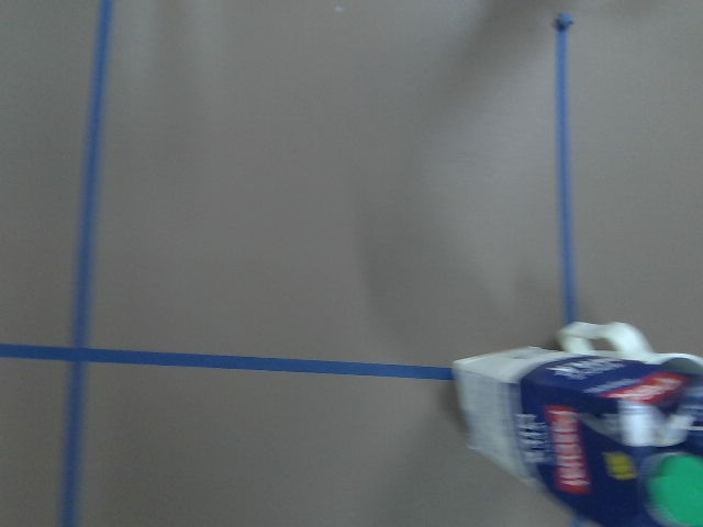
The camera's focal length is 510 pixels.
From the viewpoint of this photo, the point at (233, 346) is thirty-nine centimetres away.
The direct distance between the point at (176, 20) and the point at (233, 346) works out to twenty-six centimetres.
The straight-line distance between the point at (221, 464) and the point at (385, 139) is twenty-nine centimetres.
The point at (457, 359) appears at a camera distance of forty-two centimetres.
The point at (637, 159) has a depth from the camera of forty-five centimetres.
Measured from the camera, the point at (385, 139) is forty-two centimetres away.
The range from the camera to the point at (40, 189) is thirty-eight centimetres.
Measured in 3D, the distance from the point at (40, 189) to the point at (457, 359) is thirty-five centimetres.
